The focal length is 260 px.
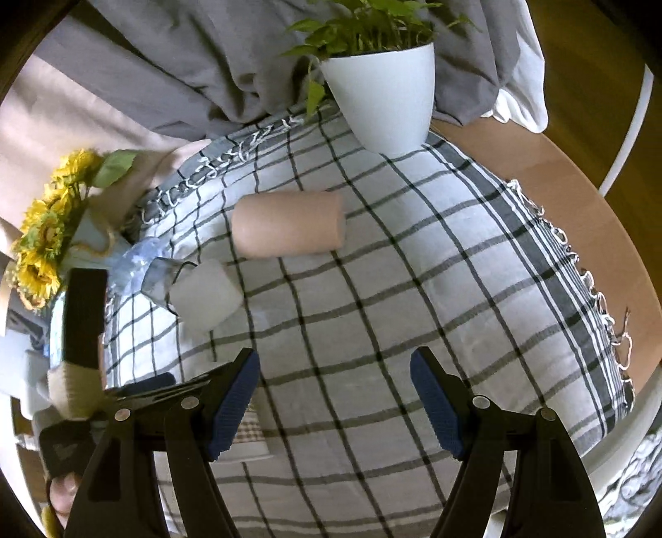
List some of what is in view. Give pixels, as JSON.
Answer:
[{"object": "round wooden table", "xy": [579, 194]}]

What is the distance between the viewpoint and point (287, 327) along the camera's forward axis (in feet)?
0.826

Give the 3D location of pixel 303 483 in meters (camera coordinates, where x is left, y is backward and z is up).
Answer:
(0.028, -0.183, -0.186)

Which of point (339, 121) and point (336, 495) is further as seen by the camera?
point (339, 121)

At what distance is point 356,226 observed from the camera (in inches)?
10.89

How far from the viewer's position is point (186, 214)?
15.33 inches

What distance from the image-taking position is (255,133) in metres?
0.381

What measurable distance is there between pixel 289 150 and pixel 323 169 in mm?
92

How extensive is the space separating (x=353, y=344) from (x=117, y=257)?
0.437 meters

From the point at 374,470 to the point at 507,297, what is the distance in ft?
0.649

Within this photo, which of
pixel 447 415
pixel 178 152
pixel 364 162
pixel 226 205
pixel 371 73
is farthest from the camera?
pixel 178 152

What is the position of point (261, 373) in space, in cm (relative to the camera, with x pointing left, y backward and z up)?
(7.3, -23.9, -9.0)

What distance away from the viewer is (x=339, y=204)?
0.235 meters

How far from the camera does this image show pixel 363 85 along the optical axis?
20.9 cm

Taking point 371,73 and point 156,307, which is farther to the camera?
point 156,307

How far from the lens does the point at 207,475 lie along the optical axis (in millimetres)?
44

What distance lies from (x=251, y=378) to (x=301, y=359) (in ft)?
0.448

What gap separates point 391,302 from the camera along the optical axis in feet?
0.762
